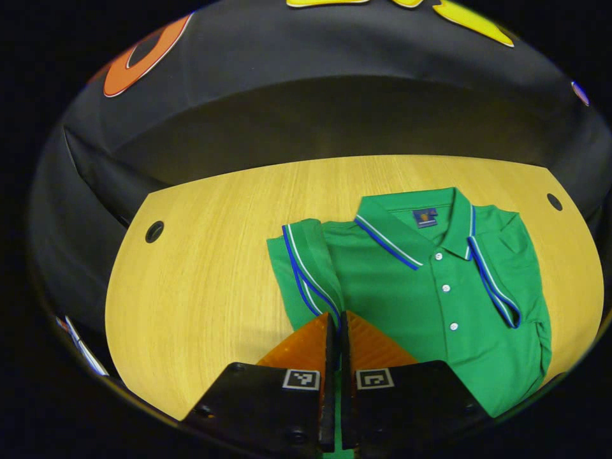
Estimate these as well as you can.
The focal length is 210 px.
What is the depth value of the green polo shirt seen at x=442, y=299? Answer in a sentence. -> The green polo shirt seen at x=442, y=299 lies at roughly 15.3 centimeters from the camera.
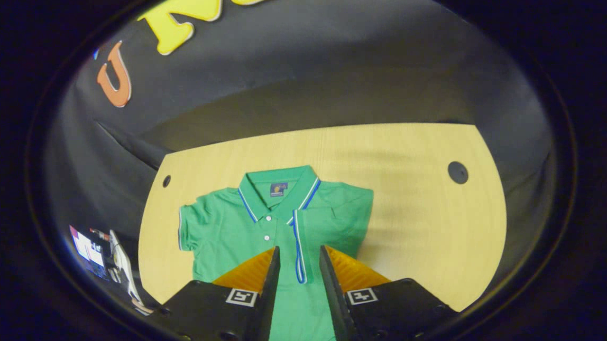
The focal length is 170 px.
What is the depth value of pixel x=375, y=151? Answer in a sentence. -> Pixel x=375, y=151 lies at roughly 32.6 centimeters from the camera.
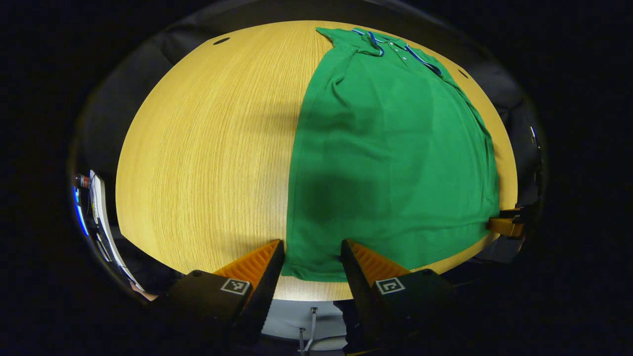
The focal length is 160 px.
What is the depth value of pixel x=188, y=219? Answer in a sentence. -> Pixel x=188, y=219 lies at roughly 13.2 centimeters from the camera.
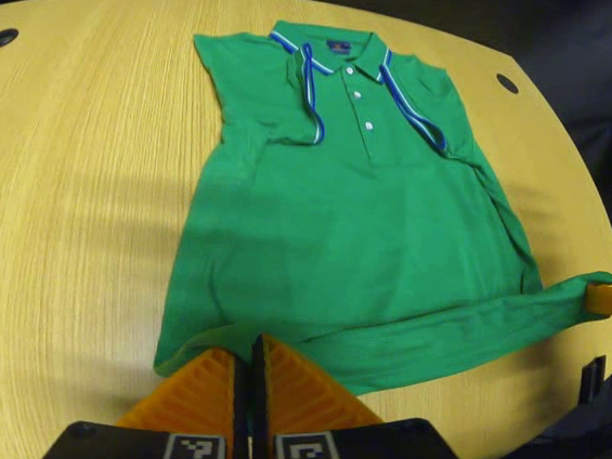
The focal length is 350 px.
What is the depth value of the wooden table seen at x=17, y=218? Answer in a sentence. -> The wooden table seen at x=17, y=218 lies at roughly 19.9 centimeters from the camera.
